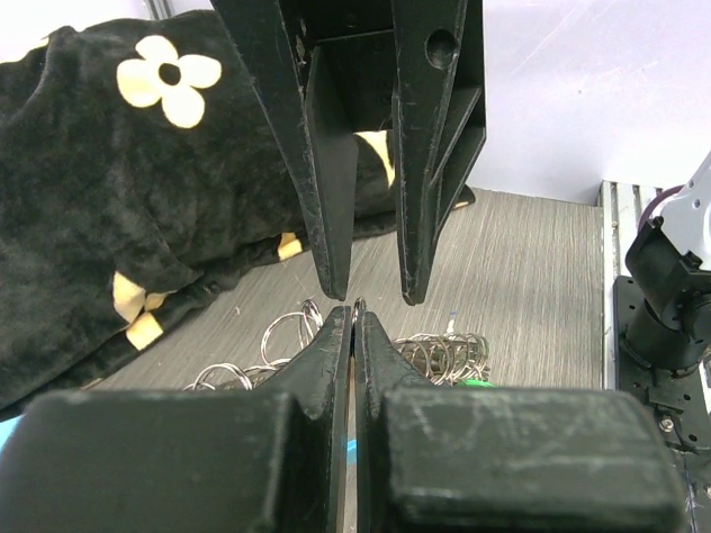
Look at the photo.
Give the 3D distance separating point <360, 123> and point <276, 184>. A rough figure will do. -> 34 centimetres
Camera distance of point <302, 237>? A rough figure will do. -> 59 centimetres
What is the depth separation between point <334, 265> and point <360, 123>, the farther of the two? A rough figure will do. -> 3 centimetres
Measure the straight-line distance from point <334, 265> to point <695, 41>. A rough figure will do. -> 61 centimetres
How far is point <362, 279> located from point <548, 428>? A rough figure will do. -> 51 centimetres
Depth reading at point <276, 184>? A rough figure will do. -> 51 centimetres
